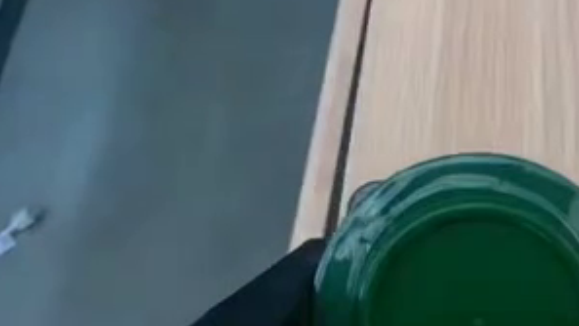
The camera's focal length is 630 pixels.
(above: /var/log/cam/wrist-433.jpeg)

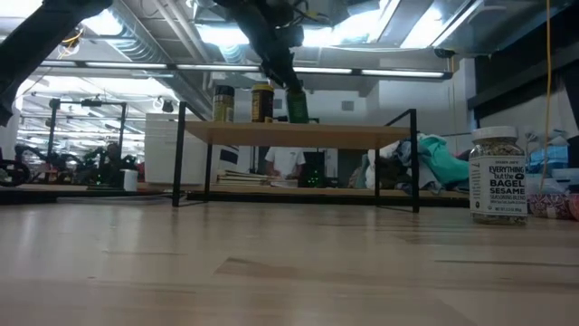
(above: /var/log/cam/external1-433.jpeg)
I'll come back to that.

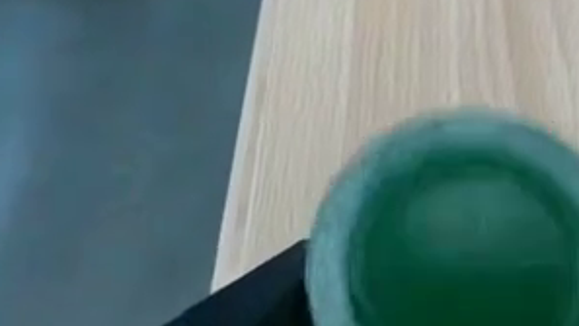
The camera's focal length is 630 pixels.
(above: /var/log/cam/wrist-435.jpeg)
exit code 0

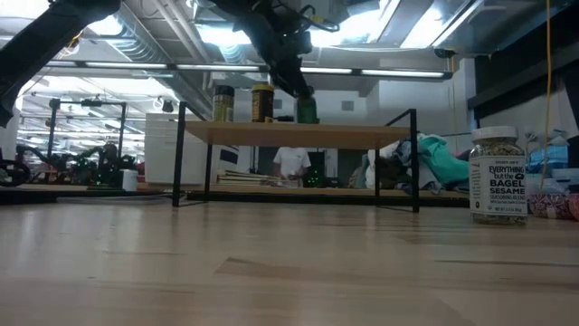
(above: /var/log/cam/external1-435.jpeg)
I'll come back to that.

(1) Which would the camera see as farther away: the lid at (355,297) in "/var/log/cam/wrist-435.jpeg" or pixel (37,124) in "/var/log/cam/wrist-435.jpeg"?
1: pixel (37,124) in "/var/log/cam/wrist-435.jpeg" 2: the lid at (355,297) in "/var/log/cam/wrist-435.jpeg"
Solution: 1
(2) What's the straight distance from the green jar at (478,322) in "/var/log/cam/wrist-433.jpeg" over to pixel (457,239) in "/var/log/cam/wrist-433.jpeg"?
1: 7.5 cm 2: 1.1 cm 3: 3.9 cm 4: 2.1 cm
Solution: 2
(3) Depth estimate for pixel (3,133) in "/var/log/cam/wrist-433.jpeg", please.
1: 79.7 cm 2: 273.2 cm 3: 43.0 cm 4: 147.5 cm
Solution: 4
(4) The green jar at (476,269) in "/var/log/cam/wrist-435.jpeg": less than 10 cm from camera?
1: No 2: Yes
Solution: 2
